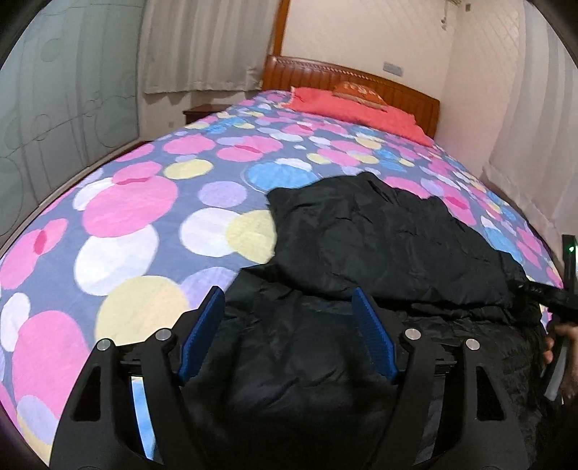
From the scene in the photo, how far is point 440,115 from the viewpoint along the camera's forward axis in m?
1.300

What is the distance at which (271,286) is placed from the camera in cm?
18.2

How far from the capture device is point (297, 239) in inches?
8.75

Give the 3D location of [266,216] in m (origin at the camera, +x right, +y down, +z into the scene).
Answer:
(-0.031, -0.023, 0.295)

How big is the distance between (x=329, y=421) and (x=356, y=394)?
0.087ft

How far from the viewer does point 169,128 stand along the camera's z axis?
5.716 feet

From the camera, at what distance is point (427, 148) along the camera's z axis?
3.368 ft

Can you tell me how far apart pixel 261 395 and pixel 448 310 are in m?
0.207

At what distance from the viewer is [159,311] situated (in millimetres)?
165

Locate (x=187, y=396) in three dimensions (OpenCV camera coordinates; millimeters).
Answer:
(-64, 101, 101)

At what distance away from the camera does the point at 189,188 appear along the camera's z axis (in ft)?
1.064

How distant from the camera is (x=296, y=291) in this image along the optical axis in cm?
18.2

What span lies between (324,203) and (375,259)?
105mm

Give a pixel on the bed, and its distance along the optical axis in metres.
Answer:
(144, 202), 0.277 metres

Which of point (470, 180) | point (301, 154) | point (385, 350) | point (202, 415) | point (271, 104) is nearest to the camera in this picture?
point (385, 350)

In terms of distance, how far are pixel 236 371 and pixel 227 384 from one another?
1.2cm

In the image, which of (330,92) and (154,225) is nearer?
(154,225)

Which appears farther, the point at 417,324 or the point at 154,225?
the point at 154,225
